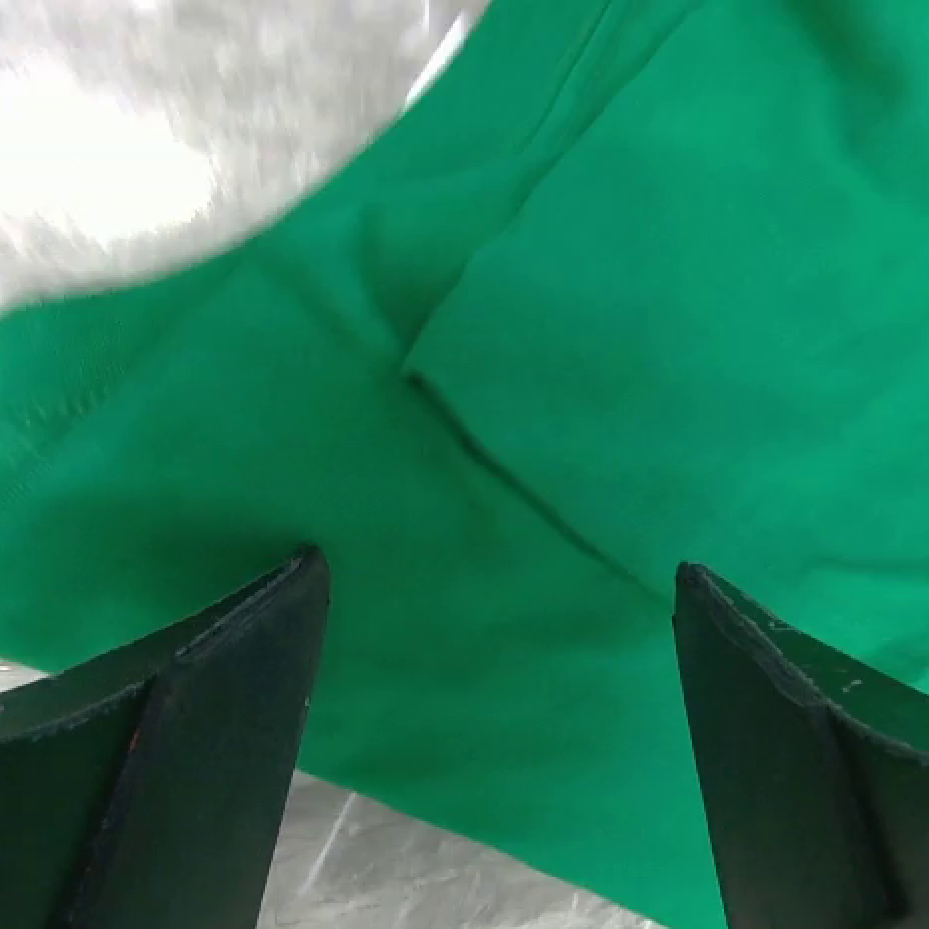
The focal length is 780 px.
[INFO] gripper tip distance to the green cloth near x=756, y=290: 10 centimeters.
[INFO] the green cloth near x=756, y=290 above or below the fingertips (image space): Above.
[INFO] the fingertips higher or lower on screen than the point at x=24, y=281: Lower.
